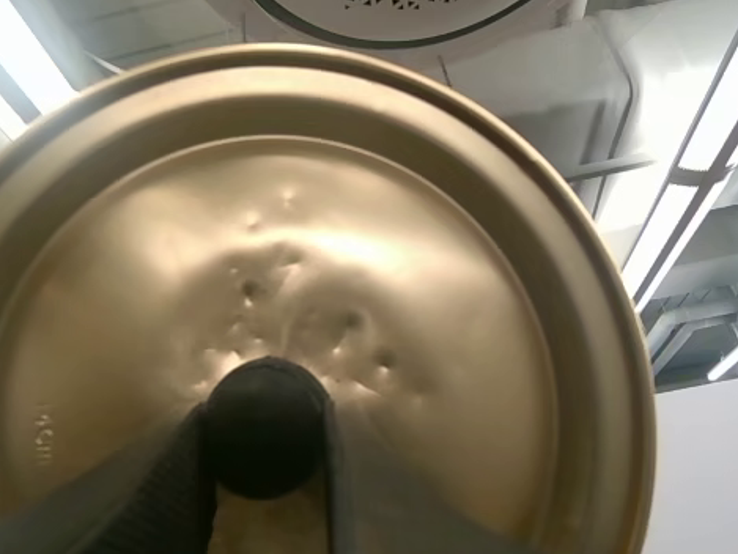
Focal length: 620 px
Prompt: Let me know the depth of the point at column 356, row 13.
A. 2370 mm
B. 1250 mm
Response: B

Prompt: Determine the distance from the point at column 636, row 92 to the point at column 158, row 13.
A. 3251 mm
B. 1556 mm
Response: B

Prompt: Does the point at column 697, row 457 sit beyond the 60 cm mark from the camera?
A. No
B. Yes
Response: A

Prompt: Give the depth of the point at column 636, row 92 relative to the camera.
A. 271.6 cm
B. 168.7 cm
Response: B

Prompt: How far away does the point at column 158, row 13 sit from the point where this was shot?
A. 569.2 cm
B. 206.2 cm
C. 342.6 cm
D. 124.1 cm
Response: B

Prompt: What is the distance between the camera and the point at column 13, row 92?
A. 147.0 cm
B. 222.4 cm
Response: A

